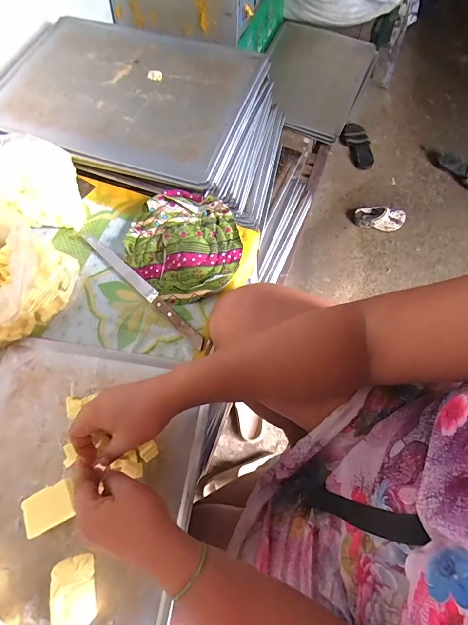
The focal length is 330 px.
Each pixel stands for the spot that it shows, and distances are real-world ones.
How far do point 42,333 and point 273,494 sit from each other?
41.5 cm

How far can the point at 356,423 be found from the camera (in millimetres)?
394

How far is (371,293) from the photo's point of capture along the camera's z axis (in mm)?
1332

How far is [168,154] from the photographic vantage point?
21.76 inches

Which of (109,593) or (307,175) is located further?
(307,175)

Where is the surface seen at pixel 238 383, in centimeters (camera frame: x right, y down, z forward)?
(0.5, 7.3, 33.7)

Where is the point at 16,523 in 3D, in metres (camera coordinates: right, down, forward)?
(-0.273, 0.265, 0.429)

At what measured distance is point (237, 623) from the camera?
287mm

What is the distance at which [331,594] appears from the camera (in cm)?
37.5

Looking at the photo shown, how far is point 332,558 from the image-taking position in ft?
1.29

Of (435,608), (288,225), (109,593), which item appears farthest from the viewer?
(288,225)

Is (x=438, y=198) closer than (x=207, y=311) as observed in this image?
No

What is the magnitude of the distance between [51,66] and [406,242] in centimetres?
131.0

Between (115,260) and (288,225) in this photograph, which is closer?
(115,260)

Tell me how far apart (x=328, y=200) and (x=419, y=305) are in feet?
4.67

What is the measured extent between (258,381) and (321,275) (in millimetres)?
1095

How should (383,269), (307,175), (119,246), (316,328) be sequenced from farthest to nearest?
(383,269)
(307,175)
(119,246)
(316,328)

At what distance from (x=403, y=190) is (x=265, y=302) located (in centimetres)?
135.8

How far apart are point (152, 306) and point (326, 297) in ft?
3.22

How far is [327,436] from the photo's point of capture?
1.334ft

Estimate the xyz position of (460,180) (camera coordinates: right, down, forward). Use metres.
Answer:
(0.965, -0.561, 1.334)

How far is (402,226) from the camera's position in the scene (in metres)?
1.36

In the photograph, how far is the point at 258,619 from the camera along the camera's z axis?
0.953ft
